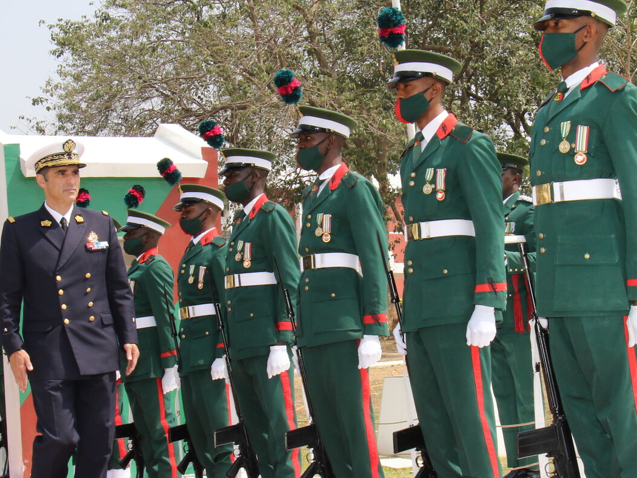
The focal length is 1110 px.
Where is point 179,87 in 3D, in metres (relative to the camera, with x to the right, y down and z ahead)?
(-2.73, -2.97, 22.01)

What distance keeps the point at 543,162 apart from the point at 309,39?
19.7 metres

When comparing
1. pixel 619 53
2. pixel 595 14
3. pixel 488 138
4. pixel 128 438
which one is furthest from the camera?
pixel 619 53

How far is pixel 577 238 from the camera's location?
3665 millimetres

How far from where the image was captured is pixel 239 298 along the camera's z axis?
562cm

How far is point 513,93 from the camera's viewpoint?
22.0 m

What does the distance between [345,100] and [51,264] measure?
55.2 ft

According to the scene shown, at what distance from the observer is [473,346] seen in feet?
13.9

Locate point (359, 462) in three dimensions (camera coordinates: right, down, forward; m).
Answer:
(0.18, 0.99, 4.91)

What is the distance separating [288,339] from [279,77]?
4.23 ft

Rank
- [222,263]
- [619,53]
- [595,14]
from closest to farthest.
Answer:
[595,14], [222,263], [619,53]

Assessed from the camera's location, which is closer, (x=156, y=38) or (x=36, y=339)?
(x=36, y=339)

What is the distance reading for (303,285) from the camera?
198 inches

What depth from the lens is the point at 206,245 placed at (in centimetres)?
644

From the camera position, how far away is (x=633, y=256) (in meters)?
3.54

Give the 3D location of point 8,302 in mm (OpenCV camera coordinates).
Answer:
(-1374, 281, 4945)

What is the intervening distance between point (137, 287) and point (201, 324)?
0.80 meters

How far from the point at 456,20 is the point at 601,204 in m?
19.0

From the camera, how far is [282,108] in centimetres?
2120

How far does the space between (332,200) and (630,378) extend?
69.0 inches

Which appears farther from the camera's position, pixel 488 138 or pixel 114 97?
pixel 114 97

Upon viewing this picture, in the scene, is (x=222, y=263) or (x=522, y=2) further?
(x=522, y=2)

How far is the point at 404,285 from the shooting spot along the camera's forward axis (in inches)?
170
